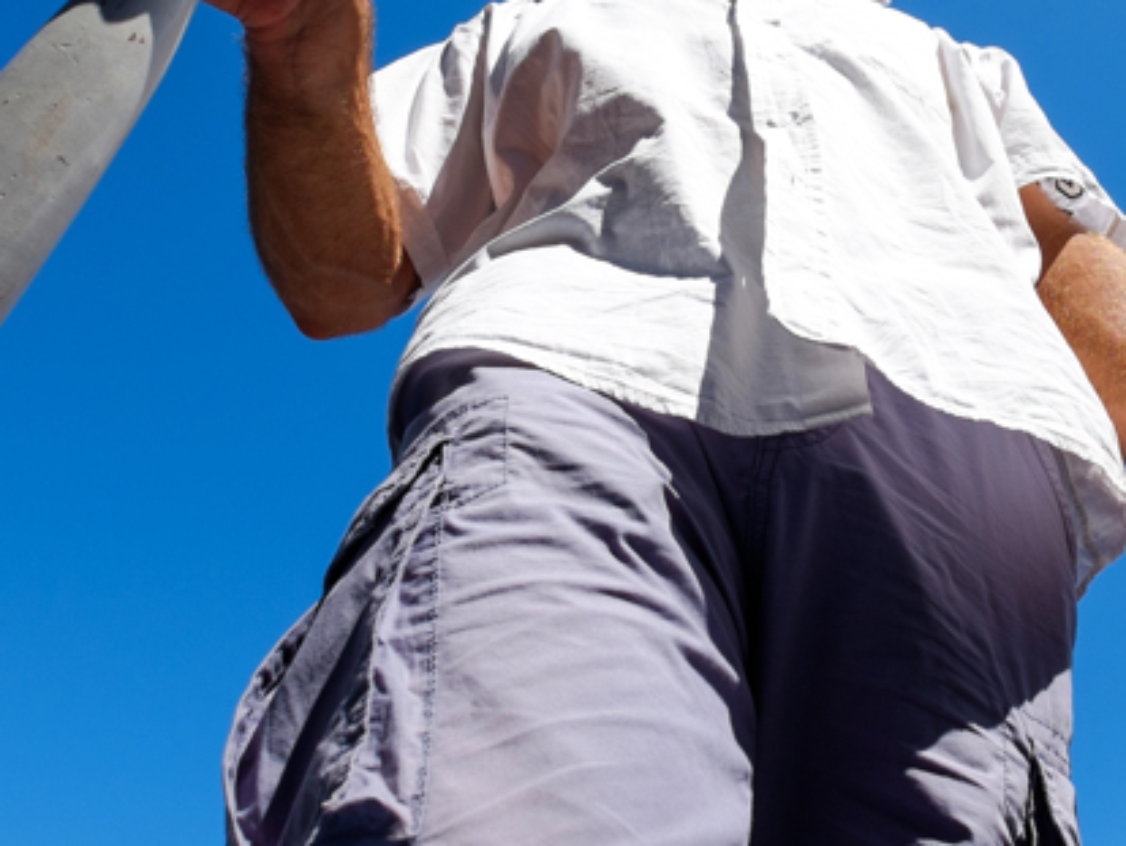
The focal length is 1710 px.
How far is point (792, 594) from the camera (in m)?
1.09
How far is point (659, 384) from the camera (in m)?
1.07
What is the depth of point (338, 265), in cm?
137.5
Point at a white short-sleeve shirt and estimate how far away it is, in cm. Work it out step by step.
Pixel: (749, 202)
Opposite edges: (371, 85), (1089, 382)
Size in the image = √((1089 - 371)² + (382 - 85)²) = 777 px
Actual size ≈ 57.6 cm
Depth = focal length × actual size / size in the image = 1710 × 57.6 / 777 = 126.8 cm
